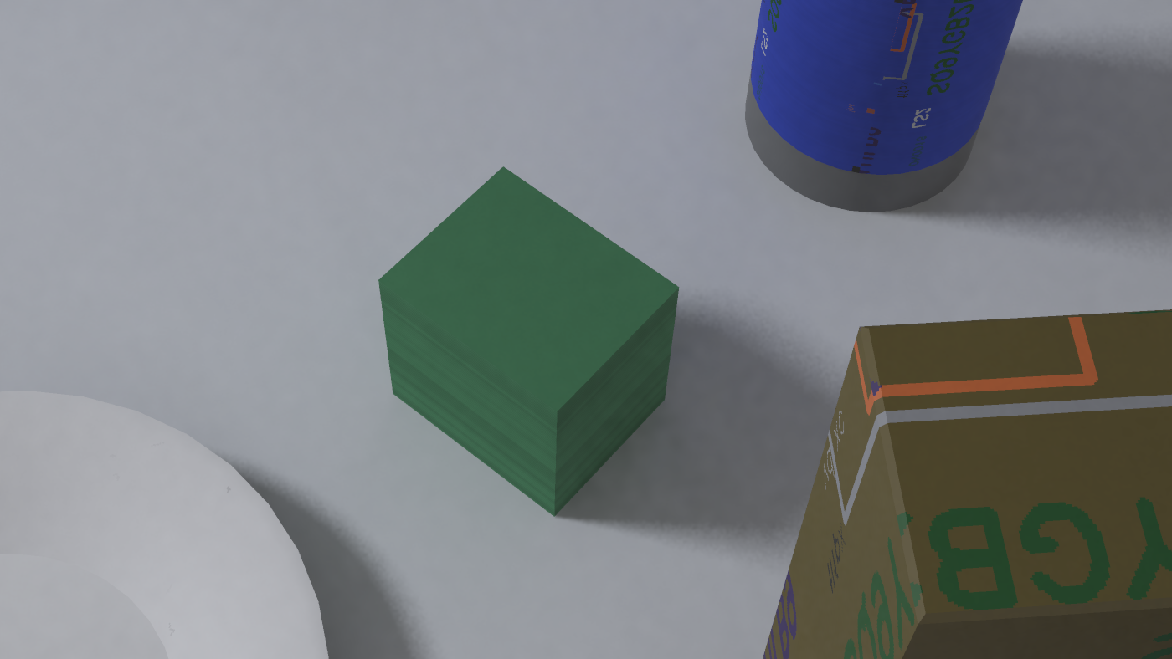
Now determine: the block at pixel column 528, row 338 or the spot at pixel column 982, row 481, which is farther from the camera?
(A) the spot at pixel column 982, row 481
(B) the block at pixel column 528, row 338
(B) the block at pixel column 528, row 338
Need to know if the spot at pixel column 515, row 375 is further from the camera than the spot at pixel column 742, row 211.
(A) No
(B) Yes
(A) No
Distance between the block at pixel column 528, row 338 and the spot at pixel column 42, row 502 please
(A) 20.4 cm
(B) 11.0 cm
(B) 11.0 cm
